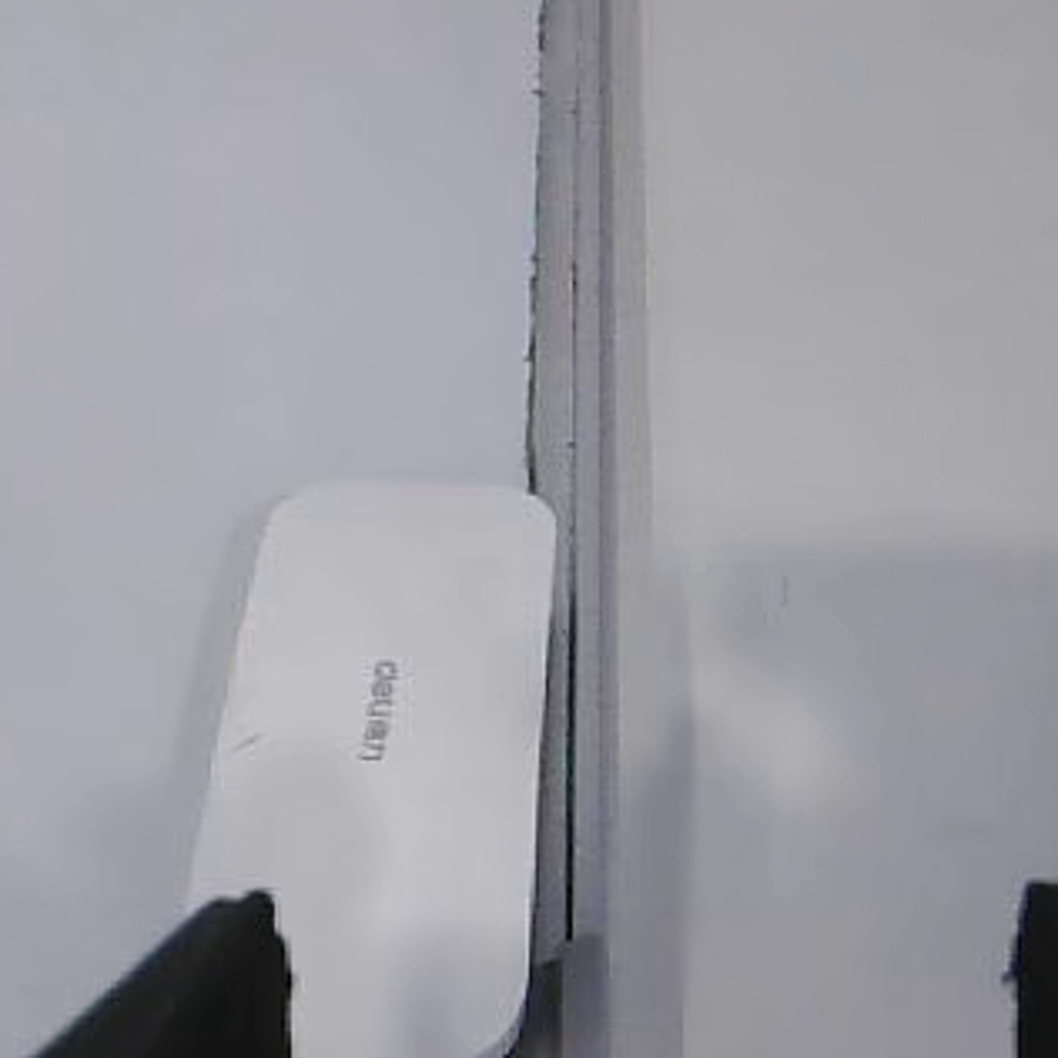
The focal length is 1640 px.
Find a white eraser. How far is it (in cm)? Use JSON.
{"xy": [369, 801], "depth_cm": 30.0}
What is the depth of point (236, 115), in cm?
47.2
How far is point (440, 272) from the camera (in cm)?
43.4
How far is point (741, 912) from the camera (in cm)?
33.9
